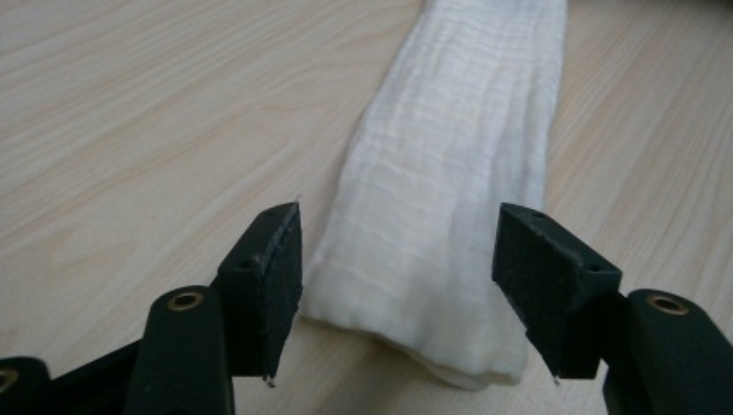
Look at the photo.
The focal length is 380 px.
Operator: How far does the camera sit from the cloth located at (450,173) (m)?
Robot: 0.150 m.
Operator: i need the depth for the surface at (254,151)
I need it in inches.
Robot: Its depth is about 6.4 in.
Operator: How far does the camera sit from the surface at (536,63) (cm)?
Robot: It's about 19.5 cm away.
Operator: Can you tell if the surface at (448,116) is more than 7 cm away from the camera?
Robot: yes
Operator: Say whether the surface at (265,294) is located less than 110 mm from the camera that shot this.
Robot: yes
